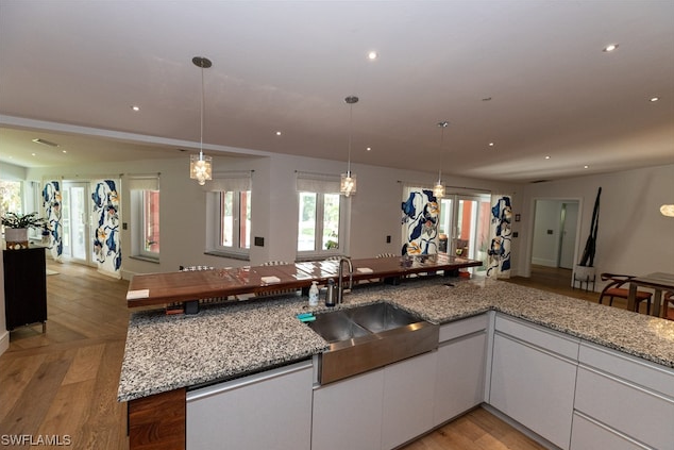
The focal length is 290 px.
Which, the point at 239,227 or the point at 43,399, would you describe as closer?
the point at 43,399

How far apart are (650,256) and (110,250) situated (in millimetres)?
10429

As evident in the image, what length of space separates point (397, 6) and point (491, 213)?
20.9 ft

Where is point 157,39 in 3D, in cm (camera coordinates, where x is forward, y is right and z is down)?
(154, -93, -96)

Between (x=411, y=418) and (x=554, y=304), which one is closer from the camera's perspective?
(x=411, y=418)

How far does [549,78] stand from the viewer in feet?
6.36

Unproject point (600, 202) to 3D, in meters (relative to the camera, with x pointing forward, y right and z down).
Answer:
(6.11, 5.47, -0.46)

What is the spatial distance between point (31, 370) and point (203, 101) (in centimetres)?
286

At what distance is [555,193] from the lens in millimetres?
6778

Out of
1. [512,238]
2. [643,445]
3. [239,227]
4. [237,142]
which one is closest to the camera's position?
[643,445]

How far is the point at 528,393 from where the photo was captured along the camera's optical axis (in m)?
2.00

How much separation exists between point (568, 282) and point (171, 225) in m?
8.39

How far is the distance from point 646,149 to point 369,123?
415 cm

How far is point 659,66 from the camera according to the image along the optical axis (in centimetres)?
183

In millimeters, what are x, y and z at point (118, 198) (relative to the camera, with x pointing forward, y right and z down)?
(5719, -4219, -513)

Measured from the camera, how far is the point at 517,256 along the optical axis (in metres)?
7.27

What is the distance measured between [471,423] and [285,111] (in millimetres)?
2855

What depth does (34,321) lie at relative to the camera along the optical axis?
10.8 ft

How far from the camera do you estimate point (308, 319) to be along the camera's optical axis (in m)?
1.87

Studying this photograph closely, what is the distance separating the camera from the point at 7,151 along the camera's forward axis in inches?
238

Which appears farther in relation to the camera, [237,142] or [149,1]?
[237,142]

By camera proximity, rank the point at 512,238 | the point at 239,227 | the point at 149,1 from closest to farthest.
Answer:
1. the point at 149,1
2. the point at 239,227
3. the point at 512,238

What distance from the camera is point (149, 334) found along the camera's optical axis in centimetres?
154
